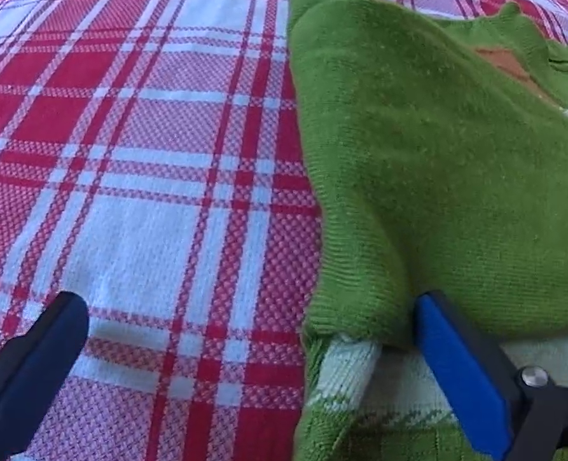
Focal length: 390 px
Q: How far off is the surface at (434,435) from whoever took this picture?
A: About 9.8 cm.
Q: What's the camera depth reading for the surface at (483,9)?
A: About 25.5 cm.
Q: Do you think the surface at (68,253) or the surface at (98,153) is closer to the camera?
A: The surface at (68,253).
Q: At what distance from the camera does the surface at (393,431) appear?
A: About 9.8 cm.
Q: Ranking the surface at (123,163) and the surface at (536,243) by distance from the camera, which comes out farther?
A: The surface at (123,163).
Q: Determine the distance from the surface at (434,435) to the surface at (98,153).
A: About 16.2 cm.
